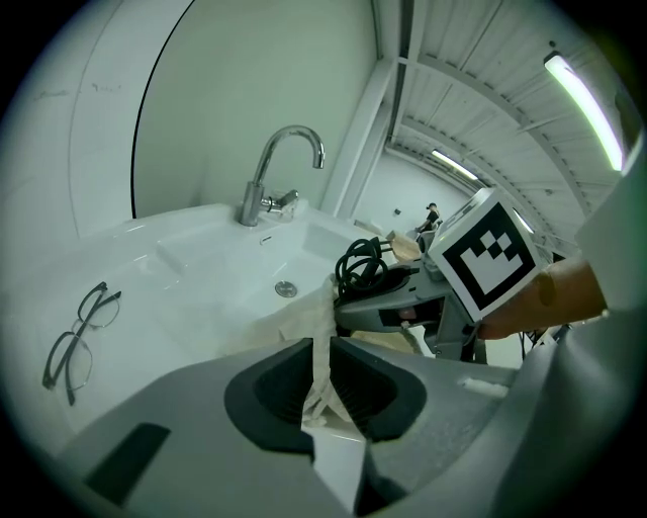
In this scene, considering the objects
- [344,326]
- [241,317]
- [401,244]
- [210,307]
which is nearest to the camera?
[344,326]

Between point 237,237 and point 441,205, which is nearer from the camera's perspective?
point 237,237

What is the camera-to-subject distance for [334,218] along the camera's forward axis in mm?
796

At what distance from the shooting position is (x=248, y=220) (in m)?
0.352

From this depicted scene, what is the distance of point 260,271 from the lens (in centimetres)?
38.6

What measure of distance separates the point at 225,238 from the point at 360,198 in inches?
126.28

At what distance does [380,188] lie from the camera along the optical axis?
147.14 inches

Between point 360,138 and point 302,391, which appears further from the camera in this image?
point 360,138

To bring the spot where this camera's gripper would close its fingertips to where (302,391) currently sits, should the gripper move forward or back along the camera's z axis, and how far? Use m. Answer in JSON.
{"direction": "back", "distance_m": 0.026}

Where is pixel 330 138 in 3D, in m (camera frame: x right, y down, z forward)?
(0.057, -0.938, 0.980)

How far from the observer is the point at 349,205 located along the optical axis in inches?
97.28

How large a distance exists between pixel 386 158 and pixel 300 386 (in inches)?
183.70

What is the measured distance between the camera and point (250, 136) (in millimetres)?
411

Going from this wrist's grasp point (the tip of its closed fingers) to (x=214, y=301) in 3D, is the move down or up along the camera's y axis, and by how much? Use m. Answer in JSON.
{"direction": "down", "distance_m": 0.023}

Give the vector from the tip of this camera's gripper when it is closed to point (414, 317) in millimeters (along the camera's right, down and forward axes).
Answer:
(73, -4, 8)

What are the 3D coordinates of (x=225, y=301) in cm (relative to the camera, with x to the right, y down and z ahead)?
(-19.7, 8.4, 27.6)

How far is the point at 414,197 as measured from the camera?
3588 millimetres

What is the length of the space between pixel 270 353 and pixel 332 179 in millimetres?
1639

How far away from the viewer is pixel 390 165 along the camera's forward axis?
3454mm

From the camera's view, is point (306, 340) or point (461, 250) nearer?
point (461, 250)

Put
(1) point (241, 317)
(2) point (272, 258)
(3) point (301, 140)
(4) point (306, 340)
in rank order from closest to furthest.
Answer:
(4) point (306, 340) → (1) point (241, 317) → (2) point (272, 258) → (3) point (301, 140)

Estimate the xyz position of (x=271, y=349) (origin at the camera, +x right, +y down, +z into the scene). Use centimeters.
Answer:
(-3.1, 5.4, 8.3)

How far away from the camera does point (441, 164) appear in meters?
3.004

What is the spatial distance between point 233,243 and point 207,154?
0.302 meters

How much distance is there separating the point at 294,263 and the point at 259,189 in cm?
28.4

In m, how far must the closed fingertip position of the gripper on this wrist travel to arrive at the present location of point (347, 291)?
0.072

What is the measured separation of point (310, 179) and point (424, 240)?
1092 millimetres
